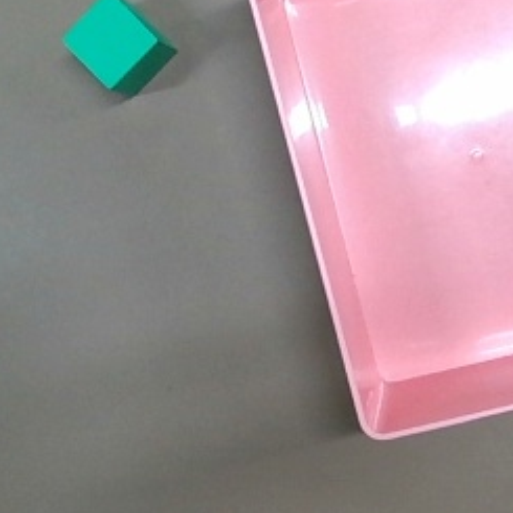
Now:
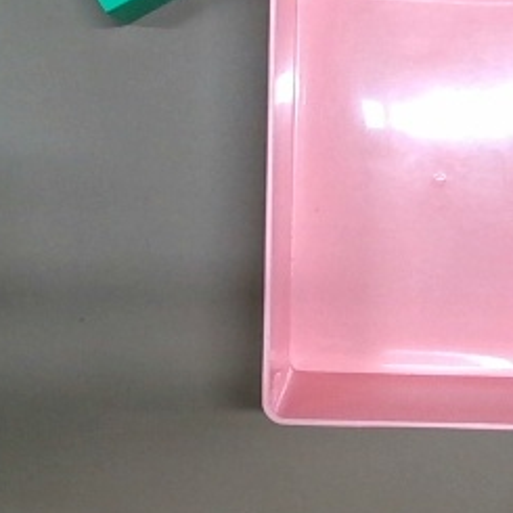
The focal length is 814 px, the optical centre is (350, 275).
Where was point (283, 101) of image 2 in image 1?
[301, 125]
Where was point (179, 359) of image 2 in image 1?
[272, 401]
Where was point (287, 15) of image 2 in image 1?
[282, 40]
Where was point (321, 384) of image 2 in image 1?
[417, 389]
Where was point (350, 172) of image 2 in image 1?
[387, 174]
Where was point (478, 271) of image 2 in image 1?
out of view
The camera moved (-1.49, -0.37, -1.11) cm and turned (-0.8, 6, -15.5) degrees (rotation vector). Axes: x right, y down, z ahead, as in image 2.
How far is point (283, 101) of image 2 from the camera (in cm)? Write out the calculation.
Same point in image 1: (301, 125)
Lens distortion: small
Without the rotation = (301, 125) rotated by (0.8, -6, 15.5) degrees = (260, 93)
Disparity in x = 260 - 283 = -23 px
Pixels from centre = 260 - 350 = -90 px
Depth = (focal length × move right - pixels from centre × move ahead) / disparity = (814 × (-1.49) - (-90) × (-1.11)) / (-23) = (-1212.86 - 99.9) / (-23) = -1312.76 / (-23) = 57.1 cm
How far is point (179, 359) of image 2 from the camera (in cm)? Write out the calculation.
Same point in image 1: (272, 401)
Lens distortion: small
Without the rotation = (272, 401) rotated by (0.8, -6, 15.5) degrees = (156, 354)
Disparity in x = 156 - 179 = -23 px
Pixels from centre = 156 - 350 = -194 px
Depth = (focal length × move right - pixels from centre × move ahead) / disparity = (814 × (-1.49) - (-194) × (-1.11)) / (-23) = (-1212.86 - 215.34) / (-23) = -1428.2 / (-23) = 62.1 cm
